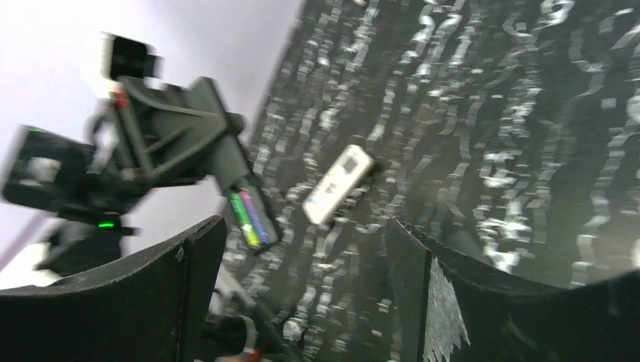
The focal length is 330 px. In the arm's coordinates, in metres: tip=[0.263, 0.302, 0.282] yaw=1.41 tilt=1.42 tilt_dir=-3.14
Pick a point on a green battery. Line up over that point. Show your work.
Green battery: pixel (247, 229)
Spot straight below the gripper: (509, 287)
Error right in the picture ≈ -0.097 m
Error up in the picture ≈ 0.030 m
Picture right, in the arm's axes = (cos(yaw), sin(yaw)) = (cos(1.41), sin(1.41)) = (0.160, 0.987)
Picture up, in the arm's axes = (-sin(yaw), cos(yaw)) = (-0.987, 0.160)
Move = error right × picture right + error up × picture up = -0.097 × (0.160, 0.987) + 0.030 × (-0.987, 0.160) = (-0.045, -0.091) m
New position = tip + move = (0.263, 0.302) + (-0.045, -0.091) = (0.218, 0.211) m
Length of the move = √((-0.045)² + (-0.091)²) = 0.102 m
Lined up before moving (within 0.02 m)? 0.102 ≥ 0.02, so no
